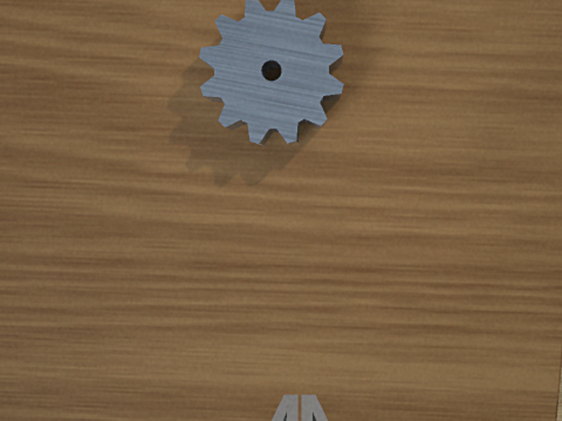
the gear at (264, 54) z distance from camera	151mm.
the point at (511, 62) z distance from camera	156mm.
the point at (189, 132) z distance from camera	169mm.
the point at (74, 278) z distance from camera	179mm.
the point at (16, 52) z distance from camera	172mm.
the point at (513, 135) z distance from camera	159mm.
